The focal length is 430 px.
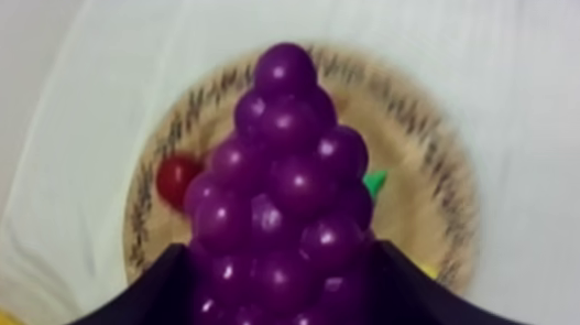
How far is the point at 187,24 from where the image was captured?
1.533ft

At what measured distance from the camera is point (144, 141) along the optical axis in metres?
0.444

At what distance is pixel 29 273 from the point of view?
455mm

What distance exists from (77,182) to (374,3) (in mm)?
389

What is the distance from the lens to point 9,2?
0.439m

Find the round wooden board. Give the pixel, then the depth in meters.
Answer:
[437, 169], 0.333 meters

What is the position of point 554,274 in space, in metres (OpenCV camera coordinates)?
(0.214, 0.089, 0.287)

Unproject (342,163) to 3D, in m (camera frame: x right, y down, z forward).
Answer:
(0.015, 0.000, 0.122)

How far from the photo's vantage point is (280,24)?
0.426m

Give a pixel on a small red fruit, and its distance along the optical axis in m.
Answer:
(176, 176), 0.363 m

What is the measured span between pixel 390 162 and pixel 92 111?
35.7 centimetres

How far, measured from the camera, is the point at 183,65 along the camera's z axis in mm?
454

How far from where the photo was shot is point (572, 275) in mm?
281

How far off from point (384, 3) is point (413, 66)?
0.250 feet

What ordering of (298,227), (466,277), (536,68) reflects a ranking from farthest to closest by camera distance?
(536,68)
(466,277)
(298,227)

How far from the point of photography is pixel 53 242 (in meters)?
0.453

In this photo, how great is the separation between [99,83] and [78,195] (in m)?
0.144

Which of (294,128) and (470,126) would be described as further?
(470,126)
